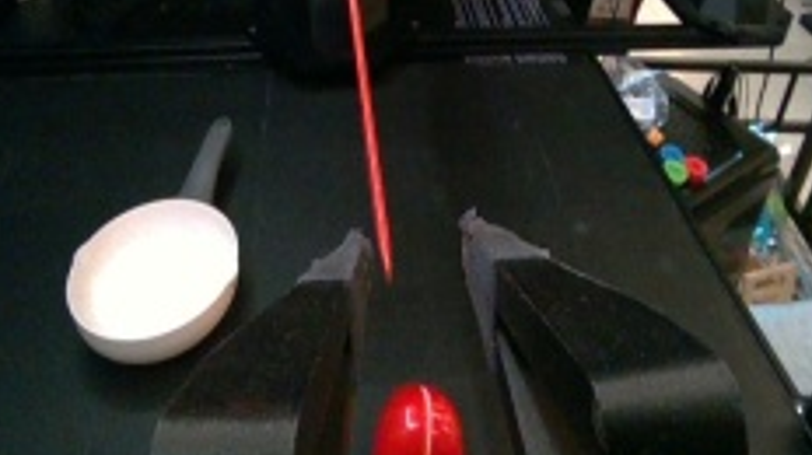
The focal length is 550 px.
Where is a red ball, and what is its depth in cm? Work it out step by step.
Position in the image: (418, 446)
Opposite edges: (372, 449), (467, 449)
Size in pixels = 467 - 372 = 95 px
Actual size: about 5.3 cm
Distance = focal length * actual size / size in pixels = 550 * 5.3 / 95 = 30.7 cm
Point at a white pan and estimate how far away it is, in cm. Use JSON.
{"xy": [155, 274], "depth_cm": 42.2}
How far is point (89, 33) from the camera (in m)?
0.673
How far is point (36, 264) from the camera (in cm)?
43.4
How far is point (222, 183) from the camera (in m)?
0.500
